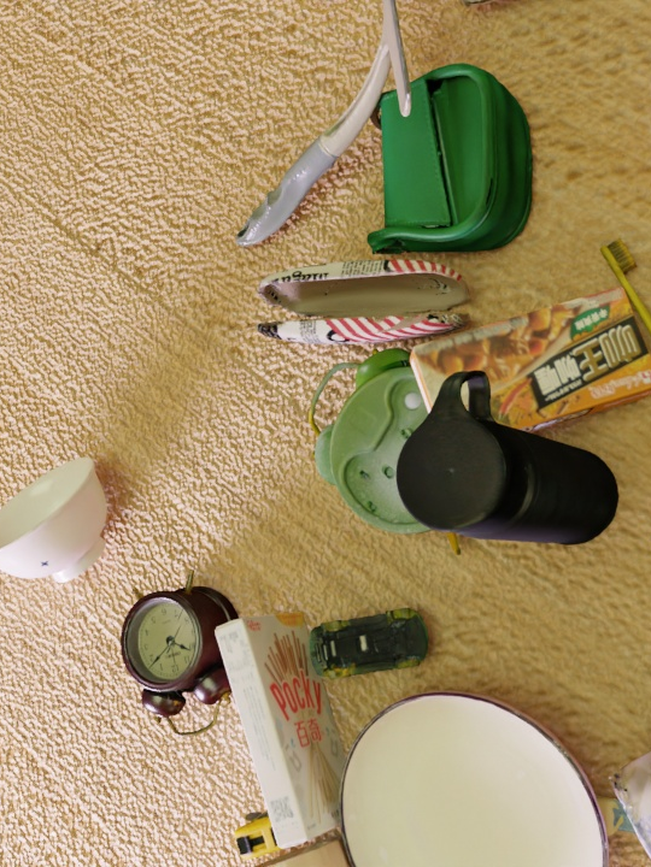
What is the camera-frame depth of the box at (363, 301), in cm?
81.4
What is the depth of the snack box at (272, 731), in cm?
79.2
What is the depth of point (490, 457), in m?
0.626
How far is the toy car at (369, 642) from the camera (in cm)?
79.9
